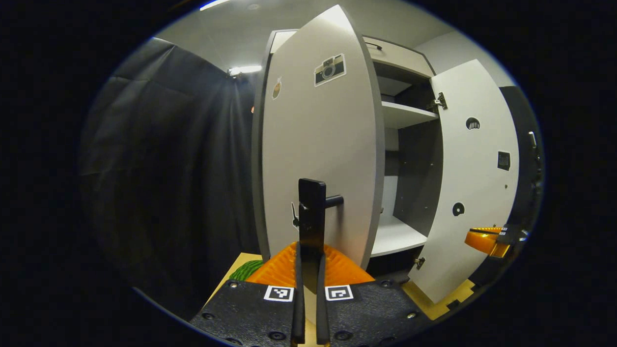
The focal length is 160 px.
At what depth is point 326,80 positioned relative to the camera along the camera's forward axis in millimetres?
129

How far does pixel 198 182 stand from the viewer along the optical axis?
22.45 inches

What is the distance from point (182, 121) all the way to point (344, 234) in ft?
2.407

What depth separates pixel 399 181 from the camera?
0.559 m

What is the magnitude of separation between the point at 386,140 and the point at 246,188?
78.1 centimetres

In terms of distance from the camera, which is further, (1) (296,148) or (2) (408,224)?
(2) (408,224)

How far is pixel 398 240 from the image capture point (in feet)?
1.210

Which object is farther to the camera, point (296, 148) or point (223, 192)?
point (223, 192)

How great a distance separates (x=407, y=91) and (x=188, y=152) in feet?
2.984

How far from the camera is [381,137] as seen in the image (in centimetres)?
9.5

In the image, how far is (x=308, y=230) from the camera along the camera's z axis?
11.5 cm

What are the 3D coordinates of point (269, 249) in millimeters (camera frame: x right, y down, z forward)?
(-83, 182, 290)

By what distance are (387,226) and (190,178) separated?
0.815m

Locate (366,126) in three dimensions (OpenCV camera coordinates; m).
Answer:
(0.041, -0.038, 0.101)

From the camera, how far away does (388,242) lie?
370 millimetres

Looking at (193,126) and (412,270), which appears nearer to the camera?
(412,270)

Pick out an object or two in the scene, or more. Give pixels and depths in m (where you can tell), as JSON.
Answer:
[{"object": "black door handle", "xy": [312, 216], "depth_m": 0.111}, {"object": "black curtain", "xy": [166, 167]}]

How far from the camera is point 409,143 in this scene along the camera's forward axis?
1.565ft
